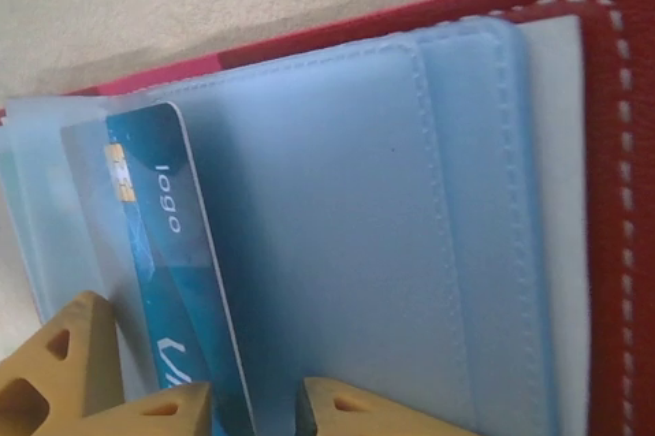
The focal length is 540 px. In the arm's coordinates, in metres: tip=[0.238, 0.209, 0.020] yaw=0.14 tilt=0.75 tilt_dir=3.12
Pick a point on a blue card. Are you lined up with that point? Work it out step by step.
Blue card: at (146, 151)
Going straight down, the gripper lands at: (259, 404)
Error right in the picture ~ -0.021 m
Error up in the picture ~ 0.042 m
Picture right, in the arm's axes = (cos(yaw), sin(yaw)) = (cos(0.14), sin(0.14)) = (0.990, 0.140)
Picture up, in the arm's axes = (-sin(yaw), cos(yaw)) = (-0.140, 0.990)
Move = error right * picture right + error up * picture up = -0.021 * (0.990, 0.140) + 0.042 * (-0.140, 0.990) = (-0.027, 0.039) m
New position = tip + move = (0.238, 0.209) + (-0.027, 0.039) = (0.211, 0.248) m
Distance to move = sqrt((-0.027)**2 + 0.039**2) = 0.047 m
Lined up (within 0.02 m)? 0.047 >= 0.02, so no
